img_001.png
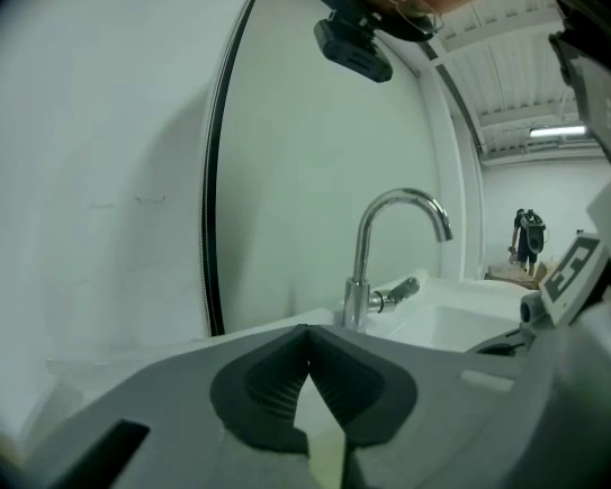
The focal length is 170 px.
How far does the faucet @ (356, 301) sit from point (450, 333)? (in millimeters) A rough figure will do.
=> Around 362 mm, point to point.
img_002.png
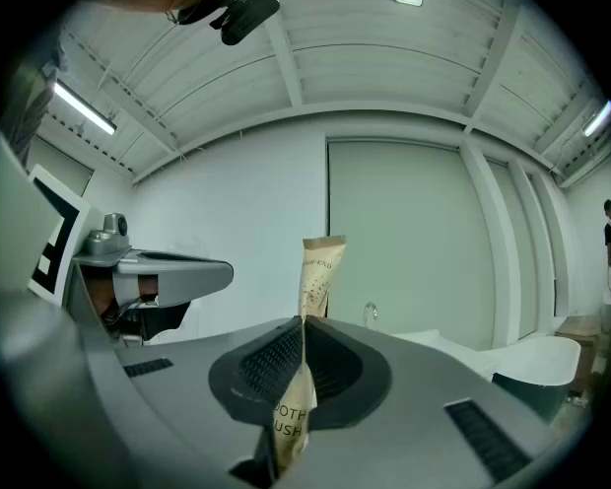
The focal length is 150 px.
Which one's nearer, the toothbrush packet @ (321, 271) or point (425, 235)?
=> It looks like the toothbrush packet @ (321, 271) is nearer.
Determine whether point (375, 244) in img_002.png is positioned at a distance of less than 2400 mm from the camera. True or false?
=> True.
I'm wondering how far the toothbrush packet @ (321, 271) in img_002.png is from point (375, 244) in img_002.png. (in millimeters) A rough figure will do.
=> Looks like 992 mm.
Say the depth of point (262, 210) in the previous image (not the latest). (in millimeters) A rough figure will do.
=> The camera is 413 mm from point (262, 210) in the previous image (not the latest).
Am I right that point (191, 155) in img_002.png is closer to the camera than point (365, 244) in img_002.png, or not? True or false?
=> False.
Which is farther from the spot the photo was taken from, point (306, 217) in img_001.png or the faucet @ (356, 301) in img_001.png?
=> My answer is point (306, 217) in img_001.png.
